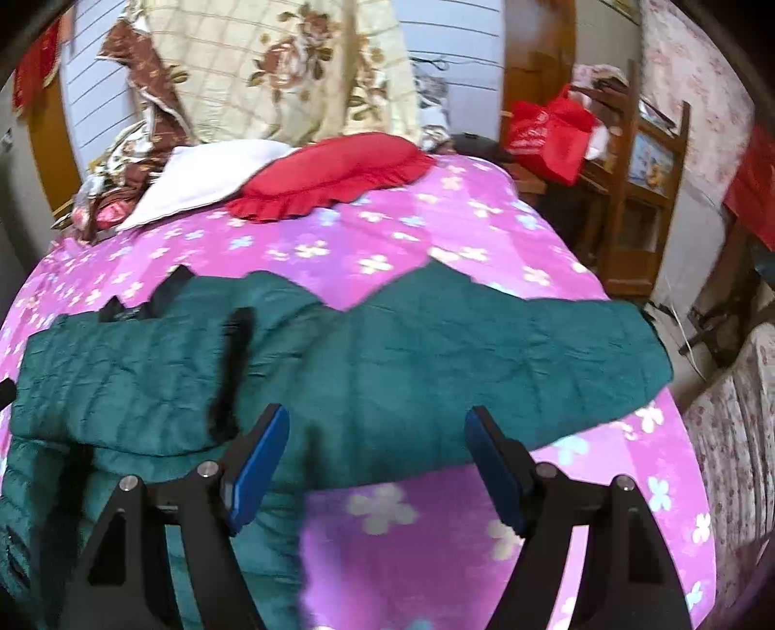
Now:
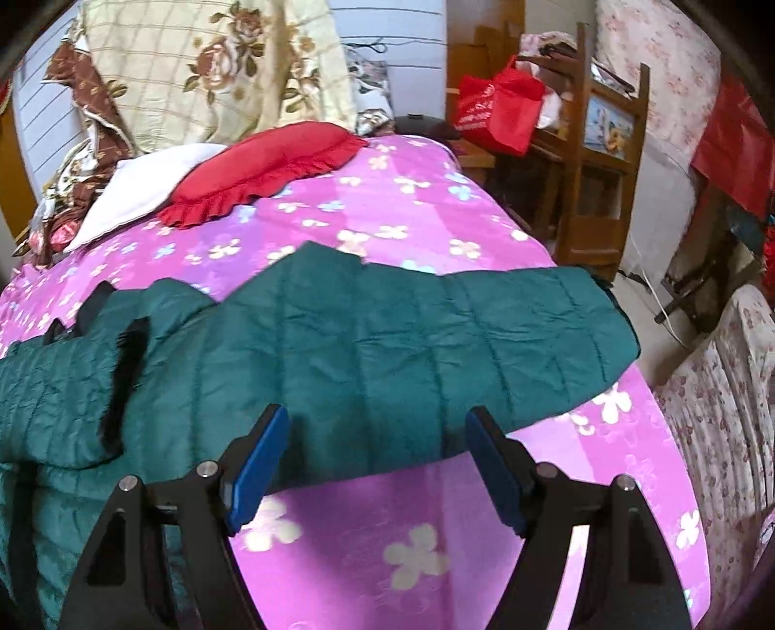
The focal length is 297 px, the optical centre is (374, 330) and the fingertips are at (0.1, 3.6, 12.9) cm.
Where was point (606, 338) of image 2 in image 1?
[649, 364]
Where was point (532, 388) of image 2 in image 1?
[598, 398]
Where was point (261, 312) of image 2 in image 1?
[410, 319]
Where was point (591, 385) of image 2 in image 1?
[636, 400]
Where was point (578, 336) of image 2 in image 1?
[629, 360]
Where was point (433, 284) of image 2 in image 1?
[523, 307]
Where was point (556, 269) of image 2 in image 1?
[612, 303]
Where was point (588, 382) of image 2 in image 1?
[635, 397]
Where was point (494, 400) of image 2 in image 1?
[572, 405]
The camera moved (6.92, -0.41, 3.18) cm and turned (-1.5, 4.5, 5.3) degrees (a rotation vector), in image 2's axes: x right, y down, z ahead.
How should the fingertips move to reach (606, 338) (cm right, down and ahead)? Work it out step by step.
In image 1: (649, 364)
Lens distortion: too large to triangulate
Depth ≈ 18.9 cm
Right of the camera ≈ 19.1 cm
Down from the camera ≈ 0.7 cm
From the fingertips = (right, down, depth) − fingertips = (19.1, 0.7, 18.9) − (0.1, 3.6, 12.9) = (19.0, -2.9, 6.0) cm
Is that point where the fingertips would close? no
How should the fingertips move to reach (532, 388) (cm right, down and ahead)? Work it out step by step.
In image 1: (598, 398)
Lens distortion: too large to triangulate
Depth ≈ 17.5 cm
Right of the camera ≈ 10.5 cm
Down from the camera ≈ 3.8 cm
From the fingertips = (right, down, depth) − fingertips = (10.5, 3.8, 17.5) − (0.1, 3.6, 12.9) = (10.4, 0.2, 4.6) cm
Is that point where the fingertips would close? no
